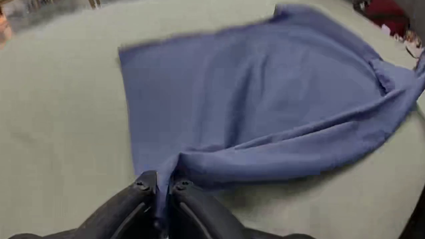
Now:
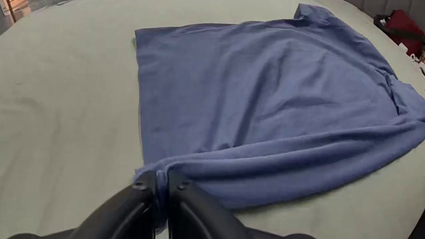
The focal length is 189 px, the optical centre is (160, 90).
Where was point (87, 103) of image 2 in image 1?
[81, 129]
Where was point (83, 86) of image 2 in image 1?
[74, 112]
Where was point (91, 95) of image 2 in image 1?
[84, 121]
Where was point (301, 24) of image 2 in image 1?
[281, 22]
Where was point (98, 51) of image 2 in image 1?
[85, 74]
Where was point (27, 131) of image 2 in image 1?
[27, 163]
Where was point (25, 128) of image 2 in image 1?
[23, 160]
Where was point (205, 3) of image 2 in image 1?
[184, 11]
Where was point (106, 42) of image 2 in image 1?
[91, 64]
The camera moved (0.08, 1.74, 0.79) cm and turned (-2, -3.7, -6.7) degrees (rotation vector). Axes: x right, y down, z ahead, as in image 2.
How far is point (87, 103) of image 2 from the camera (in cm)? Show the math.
Match in image 1: (81, 129)
Lens distortion: too large to triangulate
Estimated depth ≈ 27.0 cm
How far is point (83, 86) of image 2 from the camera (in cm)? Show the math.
Match in image 1: (74, 112)
Lens distortion: too large to triangulate
Estimated depth ≈ 30.3 cm
